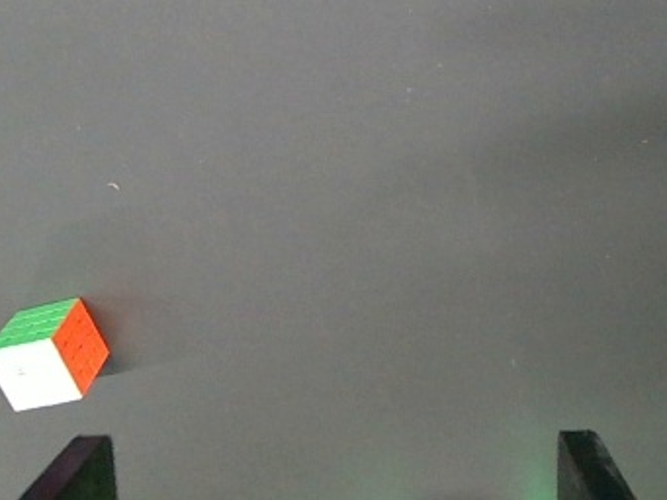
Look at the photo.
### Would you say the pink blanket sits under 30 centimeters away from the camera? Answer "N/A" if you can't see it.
N/A

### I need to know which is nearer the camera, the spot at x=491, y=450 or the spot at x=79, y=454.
spot at x=79, y=454

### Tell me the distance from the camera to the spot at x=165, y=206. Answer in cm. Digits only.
60.3

